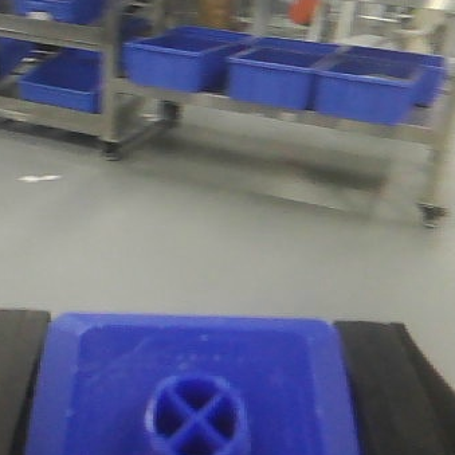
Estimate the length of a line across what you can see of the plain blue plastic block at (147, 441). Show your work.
Real span: about 4.3 cm
Opposite edges: (27, 441), (356, 441)
Apparent span = 356 - 27 = 329 px
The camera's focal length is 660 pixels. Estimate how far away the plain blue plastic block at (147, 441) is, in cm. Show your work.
Distance from the camera = focal length * real span / apparent span = 660 * 4.3 / 329 = 8.6 cm
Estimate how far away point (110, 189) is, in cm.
251.5
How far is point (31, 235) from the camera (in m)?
2.26
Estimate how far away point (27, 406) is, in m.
0.09
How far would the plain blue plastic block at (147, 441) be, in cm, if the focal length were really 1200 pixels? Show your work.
Distance from the camera = focal length * real span / apparent span = 1200 * 4.3 / 329 = 15.7 cm
